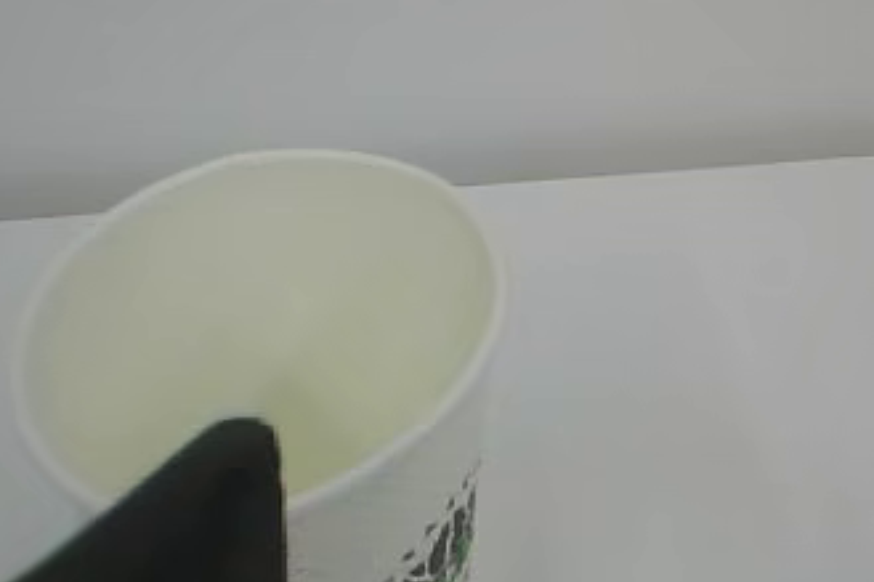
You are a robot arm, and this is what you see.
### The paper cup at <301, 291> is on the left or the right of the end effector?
Left.

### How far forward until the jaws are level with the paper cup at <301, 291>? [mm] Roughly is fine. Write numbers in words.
One hundred forty-six millimetres.

